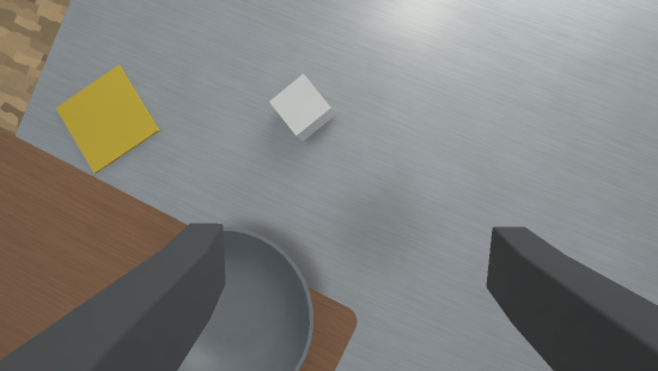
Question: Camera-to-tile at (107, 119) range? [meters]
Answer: 0.433

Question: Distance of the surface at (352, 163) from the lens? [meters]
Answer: 0.413

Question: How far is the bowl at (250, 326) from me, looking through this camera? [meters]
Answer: 0.414

